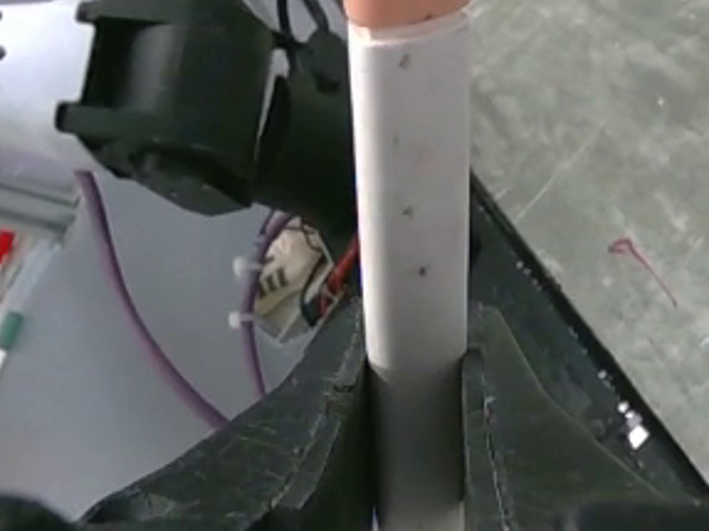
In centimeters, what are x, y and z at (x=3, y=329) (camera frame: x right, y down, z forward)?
(-27.9, 5.0, 81.4)

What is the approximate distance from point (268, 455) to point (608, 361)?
0.29 metres

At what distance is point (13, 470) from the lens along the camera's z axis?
756mm

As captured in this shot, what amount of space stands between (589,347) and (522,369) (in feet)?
0.87

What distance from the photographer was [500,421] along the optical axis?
0.10m

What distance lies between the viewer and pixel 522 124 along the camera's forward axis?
425 millimetres

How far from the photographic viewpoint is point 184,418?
0.59 meters

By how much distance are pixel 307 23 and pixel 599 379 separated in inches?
12.25

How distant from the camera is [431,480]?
0.416ft

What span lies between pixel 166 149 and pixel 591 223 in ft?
0.56

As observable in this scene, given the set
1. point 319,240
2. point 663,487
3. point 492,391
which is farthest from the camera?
point 319,240

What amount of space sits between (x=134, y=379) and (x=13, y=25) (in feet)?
0.96

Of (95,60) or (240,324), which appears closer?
(95,60)

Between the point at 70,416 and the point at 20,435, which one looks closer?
the point at 70,416

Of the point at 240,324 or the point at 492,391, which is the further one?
the point at 240,324

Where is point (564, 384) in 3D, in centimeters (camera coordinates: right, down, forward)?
(8.2, 4.6, 37.5)

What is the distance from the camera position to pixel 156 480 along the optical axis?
0.09m

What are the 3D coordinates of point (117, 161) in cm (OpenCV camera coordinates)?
(-9.6, -4.3, 40.8)

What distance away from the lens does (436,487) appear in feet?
0.42

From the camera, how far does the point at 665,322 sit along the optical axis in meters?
0.34

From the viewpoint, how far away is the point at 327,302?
0.49 meters

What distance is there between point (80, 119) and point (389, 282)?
30.8 centimetres

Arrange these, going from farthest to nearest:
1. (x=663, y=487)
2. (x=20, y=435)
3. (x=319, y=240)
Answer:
(x=20, y=435) > (x=319, y=240) > (x=663, y=487)
